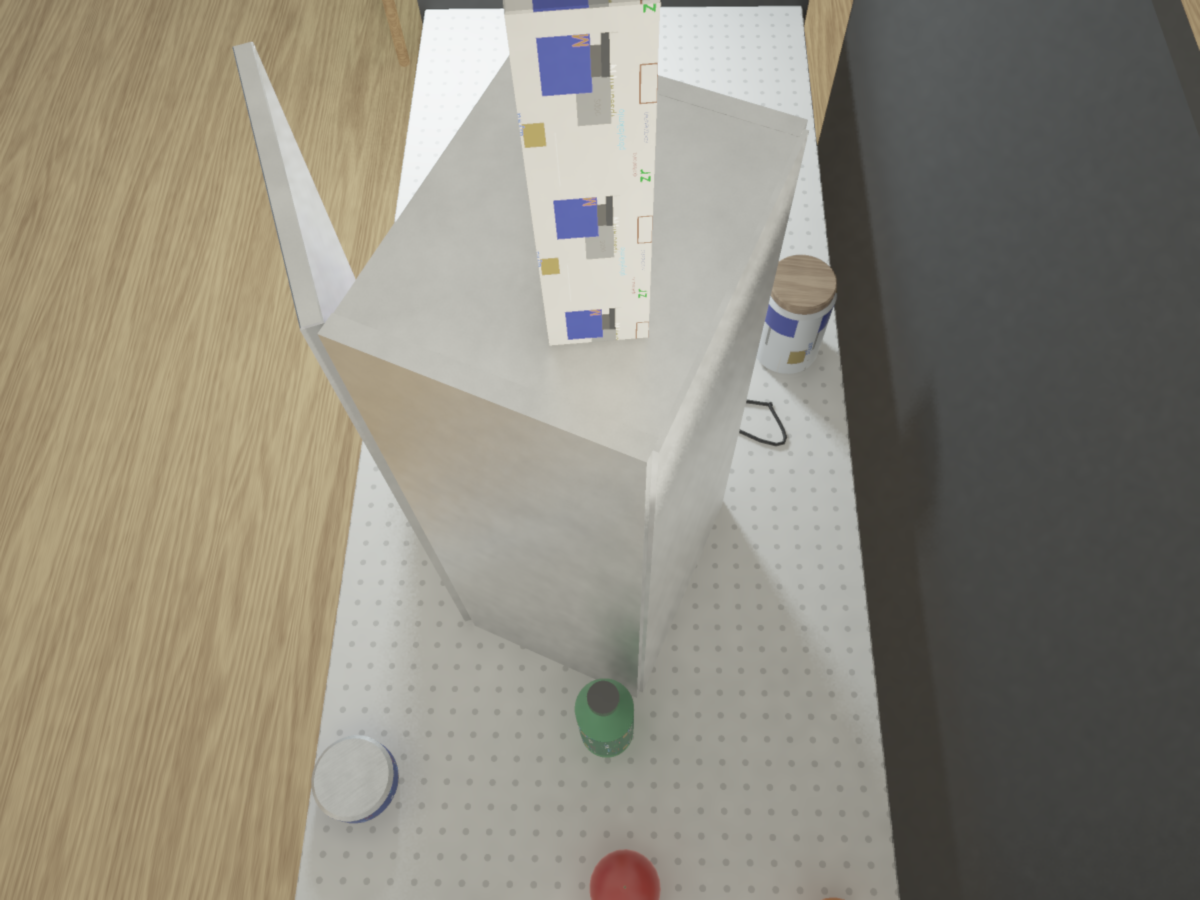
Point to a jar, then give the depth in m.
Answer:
(797, 313), 1.083 m

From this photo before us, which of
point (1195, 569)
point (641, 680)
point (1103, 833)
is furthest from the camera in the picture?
point (641, 680)

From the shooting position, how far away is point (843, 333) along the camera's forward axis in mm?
1569

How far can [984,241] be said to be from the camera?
3.098ft

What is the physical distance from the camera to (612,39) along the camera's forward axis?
0.34 m

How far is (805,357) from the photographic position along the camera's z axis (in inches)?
45.96

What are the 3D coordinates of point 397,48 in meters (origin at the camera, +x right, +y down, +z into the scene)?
(-0.507, -1.004, 2.339)

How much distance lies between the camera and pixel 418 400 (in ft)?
1.80

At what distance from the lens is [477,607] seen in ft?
3.20

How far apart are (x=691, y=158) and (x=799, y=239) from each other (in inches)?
29.99

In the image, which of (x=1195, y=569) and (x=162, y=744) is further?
(x=162, y=744)

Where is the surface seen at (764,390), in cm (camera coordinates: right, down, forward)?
(21.0, -7.6, 119.3)

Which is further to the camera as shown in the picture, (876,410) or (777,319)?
(876,410)

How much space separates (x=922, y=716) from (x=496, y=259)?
860mm

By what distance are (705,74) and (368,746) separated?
3.548 feet

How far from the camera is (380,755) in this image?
97.4 centimetres

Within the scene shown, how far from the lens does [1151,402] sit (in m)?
0.64

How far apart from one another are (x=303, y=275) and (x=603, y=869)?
0.64m

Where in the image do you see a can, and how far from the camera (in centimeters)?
[355, 779], 96.4 centimeters
